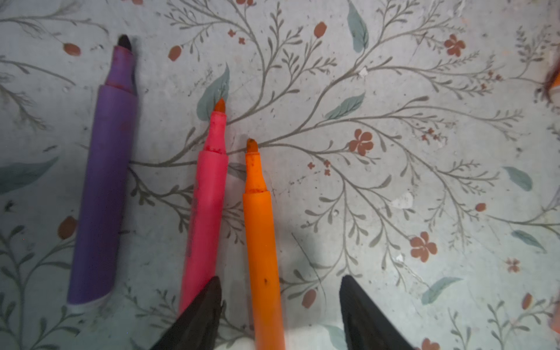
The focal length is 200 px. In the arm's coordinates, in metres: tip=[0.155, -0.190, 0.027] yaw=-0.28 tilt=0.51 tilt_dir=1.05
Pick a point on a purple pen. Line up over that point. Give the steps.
Purple pen: pixel (103, 187)
Going straight down, the gripper lands at: (277, 283)
Gap right in the picture ≈ -0.082 m
Gap up in the picture ≈ 0.045 m
Picture right, in the arm's axes = (cos(yaw), sin(yaw)) = (cos(-0.28), sin(-0.28)) = (0.961, -0.276)
Picture up, in the arm's axes = (-sin(yaw), cos(yaw)) = (0.276, 0.961)
Move = gap right * picture right + gap up * picture up = -0.082 * (0.961, -0.276) + 0.045 * (0.276, 0.961) = (-0.066, 0.066) m
New position = tip + move = (0.155, -0.190) + (-0.066, 0.066) = (0.089, -0.124) m
Distance to move = sqrt((-0.066)^2 + 0.066^2) = 0.093 m
Lined up before moving (within 0.02 m)? 0.093 >= 0.02, so no
